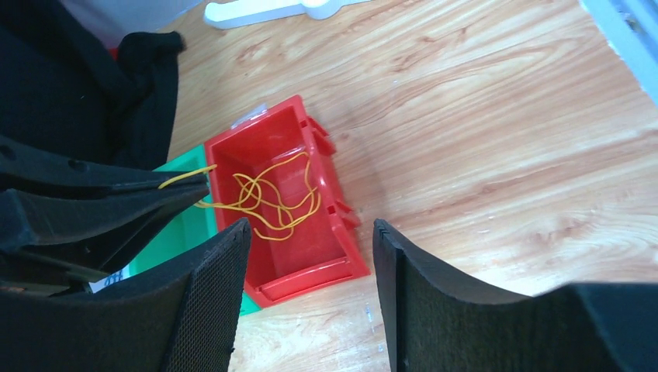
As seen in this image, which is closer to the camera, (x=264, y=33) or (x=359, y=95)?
(x=359, y=95)

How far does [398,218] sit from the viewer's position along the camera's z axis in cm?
33.7

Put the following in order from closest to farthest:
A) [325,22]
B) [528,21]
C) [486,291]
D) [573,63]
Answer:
[486,291], [573,63], [528,21], [325,22]

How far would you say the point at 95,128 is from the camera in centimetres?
45.5

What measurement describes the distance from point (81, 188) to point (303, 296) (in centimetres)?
24.9

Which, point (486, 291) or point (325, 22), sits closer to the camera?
point (486, 291)

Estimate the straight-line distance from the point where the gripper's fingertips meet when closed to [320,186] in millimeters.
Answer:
148

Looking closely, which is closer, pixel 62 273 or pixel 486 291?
pixel 486 291

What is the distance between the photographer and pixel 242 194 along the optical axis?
1.231 feet

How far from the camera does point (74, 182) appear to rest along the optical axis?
0.513ft

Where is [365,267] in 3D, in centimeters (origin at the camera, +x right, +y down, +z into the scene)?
(3.6, 7.6, 30.3)

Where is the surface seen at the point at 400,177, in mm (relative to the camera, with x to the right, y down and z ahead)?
(78, -7, 346)

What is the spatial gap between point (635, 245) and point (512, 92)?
16.3cm

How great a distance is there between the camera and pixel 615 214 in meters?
0.269

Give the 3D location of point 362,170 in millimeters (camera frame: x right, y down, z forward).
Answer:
(40, -15, 365)

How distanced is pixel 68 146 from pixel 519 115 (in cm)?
51.0

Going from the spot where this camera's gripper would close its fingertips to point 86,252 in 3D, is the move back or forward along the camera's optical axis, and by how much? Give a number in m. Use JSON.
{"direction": "forward", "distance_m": 0.023}

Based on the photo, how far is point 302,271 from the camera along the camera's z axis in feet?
1.037

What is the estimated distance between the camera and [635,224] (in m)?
0.263

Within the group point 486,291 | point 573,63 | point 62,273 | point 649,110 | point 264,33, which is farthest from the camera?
point 264,33

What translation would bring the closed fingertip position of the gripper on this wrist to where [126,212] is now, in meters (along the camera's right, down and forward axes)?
(-0.097, -0.005, 0.022)

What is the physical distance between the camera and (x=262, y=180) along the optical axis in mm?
402

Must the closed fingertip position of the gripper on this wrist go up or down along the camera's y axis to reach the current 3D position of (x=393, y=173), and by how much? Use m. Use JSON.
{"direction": "up", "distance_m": 0.031}

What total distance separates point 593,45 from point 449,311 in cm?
36.6

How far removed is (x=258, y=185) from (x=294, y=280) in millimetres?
130

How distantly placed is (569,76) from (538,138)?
6.6 centimetres

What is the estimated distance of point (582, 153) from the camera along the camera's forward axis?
288 millimetres
